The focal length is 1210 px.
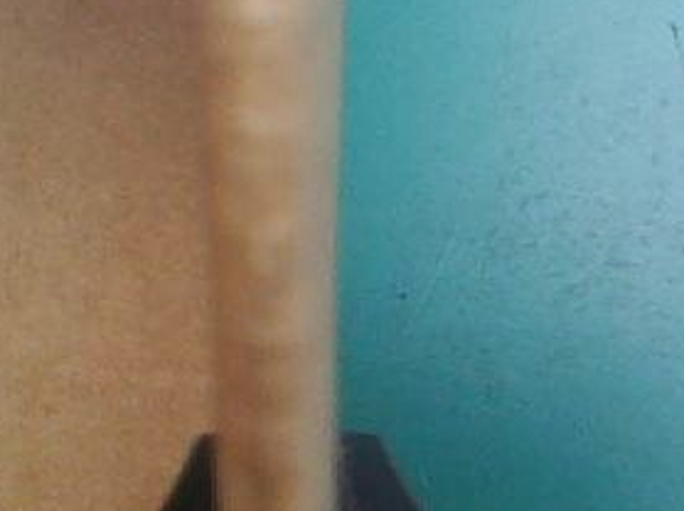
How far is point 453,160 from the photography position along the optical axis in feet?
1.281

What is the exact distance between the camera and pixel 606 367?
36.3cm

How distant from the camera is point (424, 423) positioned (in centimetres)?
37.6

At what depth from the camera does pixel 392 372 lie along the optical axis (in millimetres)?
382

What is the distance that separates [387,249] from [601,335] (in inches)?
2.82

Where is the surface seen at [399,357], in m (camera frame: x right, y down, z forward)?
(0.018, 0.032, 0.383)

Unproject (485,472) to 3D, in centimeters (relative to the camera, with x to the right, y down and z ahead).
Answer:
(4.2, 6.4, 36.7)

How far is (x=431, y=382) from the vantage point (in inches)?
14.88

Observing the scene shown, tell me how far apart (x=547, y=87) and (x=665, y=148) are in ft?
0.136

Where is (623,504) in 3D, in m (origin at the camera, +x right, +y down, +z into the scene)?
(0.079, 0.070, 0.354)

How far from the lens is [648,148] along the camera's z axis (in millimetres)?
372

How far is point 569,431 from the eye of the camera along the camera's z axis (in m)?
0.362

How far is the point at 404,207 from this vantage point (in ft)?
1.288

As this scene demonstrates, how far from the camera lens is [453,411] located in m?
0.374
